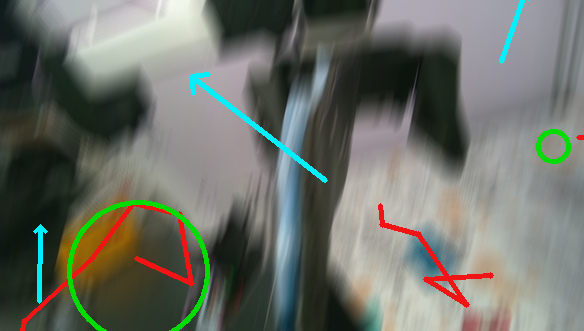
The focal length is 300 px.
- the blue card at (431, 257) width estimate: 5.4 centimeters
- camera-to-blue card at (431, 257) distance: 48.1 centimeters
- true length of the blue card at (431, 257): 8.0 centimeters
